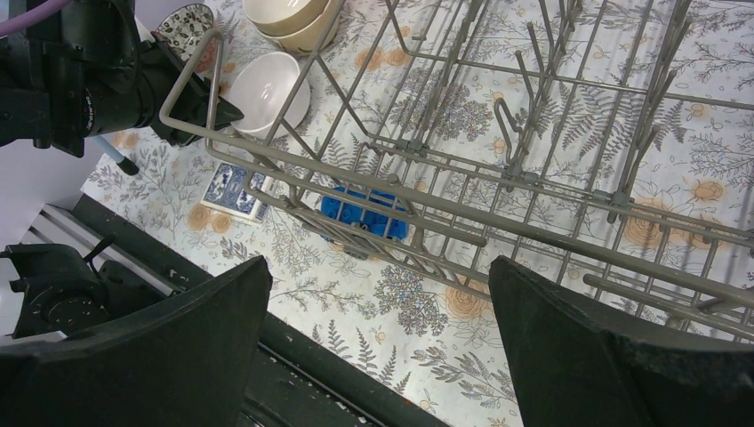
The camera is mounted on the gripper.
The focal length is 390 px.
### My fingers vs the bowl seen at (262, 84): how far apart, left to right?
Roughly 15.5 centimeters left for the bowl seen at (262, 84).

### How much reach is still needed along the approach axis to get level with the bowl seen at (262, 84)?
About 37.6 centimeters along the axis.

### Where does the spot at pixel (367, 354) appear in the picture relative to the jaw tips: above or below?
In the picture, the spot at pixel (367, 354) is below the jaw tips.

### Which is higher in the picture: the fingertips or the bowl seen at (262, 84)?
The bowl seen at (262, 84) is higher in the picture.

